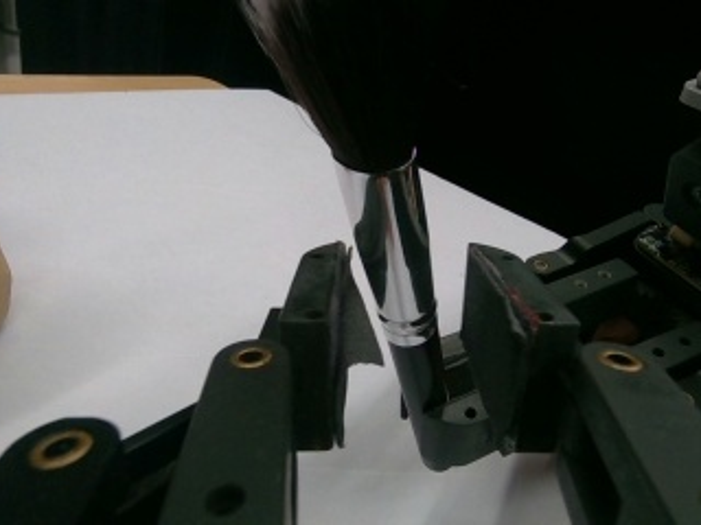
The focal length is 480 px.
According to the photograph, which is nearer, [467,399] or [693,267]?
[467,399]

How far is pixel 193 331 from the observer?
0.701 ft

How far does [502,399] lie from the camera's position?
8.2 cm

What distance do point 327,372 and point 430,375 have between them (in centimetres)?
3.9

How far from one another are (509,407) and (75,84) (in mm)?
522

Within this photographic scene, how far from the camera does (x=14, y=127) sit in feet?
1.043

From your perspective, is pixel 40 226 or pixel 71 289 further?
pixel 40 226

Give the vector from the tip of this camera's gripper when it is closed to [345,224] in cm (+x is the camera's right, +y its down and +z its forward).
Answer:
(-1.6, -3.5, 23.3)

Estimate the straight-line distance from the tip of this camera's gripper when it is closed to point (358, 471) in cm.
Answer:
9.6

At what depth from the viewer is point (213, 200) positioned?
319 mm

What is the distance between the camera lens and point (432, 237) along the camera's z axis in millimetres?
371

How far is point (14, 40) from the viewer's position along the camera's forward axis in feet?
4.487

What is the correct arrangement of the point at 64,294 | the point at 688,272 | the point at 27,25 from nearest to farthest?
1. the point at 688,272
2. the point at 64,294
3. the point at 27,25

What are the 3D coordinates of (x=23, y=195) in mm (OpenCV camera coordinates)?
(-177, -36, 260)

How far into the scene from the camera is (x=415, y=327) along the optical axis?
0.318ft

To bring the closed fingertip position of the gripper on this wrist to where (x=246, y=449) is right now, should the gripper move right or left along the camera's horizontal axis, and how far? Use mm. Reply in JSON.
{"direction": "left", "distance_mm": 24}

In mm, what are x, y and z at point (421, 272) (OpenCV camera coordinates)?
(13, 2, 87)

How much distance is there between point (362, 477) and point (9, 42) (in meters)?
1.696

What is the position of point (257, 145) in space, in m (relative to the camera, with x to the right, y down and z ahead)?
(-0.082, -0.103, 0.420)

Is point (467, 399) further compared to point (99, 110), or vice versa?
point (99, 110)

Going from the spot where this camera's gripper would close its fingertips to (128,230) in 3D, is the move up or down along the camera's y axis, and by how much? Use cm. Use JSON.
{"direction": "up", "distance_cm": 2.5}

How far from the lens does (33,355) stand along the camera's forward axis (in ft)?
0.585

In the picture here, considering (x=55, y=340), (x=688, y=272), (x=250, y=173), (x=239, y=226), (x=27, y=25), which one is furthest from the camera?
(x=27, y=25)

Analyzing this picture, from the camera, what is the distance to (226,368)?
6.9cm

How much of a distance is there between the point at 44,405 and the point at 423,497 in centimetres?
13.8

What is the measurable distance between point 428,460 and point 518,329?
0.238ft

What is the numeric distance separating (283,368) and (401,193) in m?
0.032
